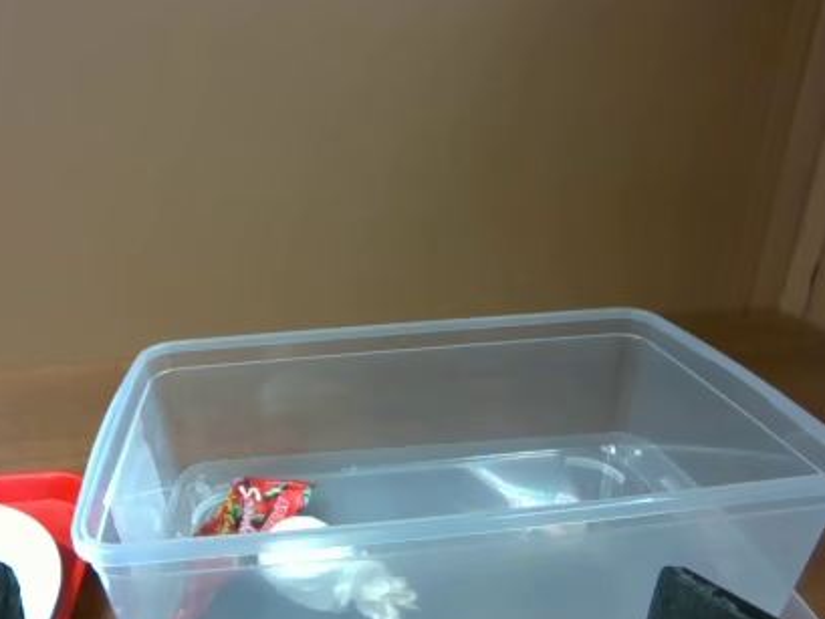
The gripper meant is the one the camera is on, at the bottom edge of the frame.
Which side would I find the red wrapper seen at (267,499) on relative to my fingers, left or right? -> Left.
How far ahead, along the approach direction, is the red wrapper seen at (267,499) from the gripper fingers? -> 0.249 m.
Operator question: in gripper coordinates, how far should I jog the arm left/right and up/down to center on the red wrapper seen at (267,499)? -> 0.042 m left, 0.169 m down.
